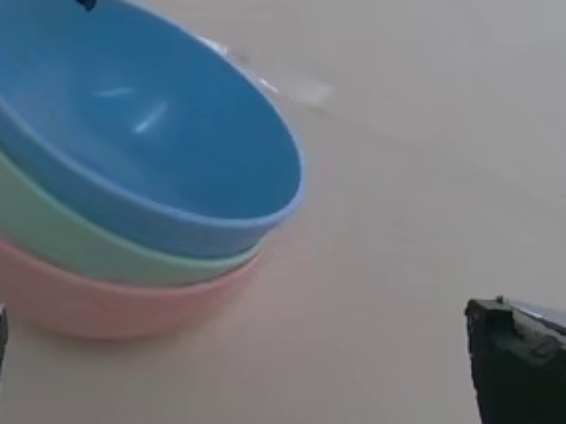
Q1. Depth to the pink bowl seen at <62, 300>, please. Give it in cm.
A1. 25.0 cm

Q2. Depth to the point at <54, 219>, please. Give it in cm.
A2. 23.0 cm

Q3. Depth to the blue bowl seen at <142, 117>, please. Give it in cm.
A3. 33.1 cm

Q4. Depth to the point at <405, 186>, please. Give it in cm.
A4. 41.5 cm

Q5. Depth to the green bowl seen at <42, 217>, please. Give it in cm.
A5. 23.1 cm

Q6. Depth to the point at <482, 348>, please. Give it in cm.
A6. 9.7 cm

